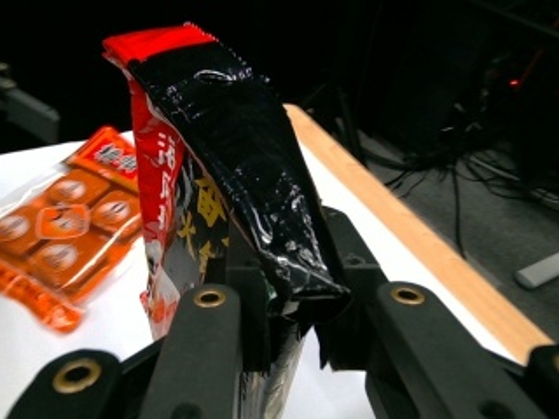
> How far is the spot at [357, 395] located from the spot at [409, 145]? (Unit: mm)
1535 mm
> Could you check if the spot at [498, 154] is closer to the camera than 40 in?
No
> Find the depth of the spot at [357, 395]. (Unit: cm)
34.1 cm
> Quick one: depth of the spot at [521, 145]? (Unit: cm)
179.5 cm
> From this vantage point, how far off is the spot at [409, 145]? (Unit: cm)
172.1 cm
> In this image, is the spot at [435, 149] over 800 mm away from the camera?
Yes
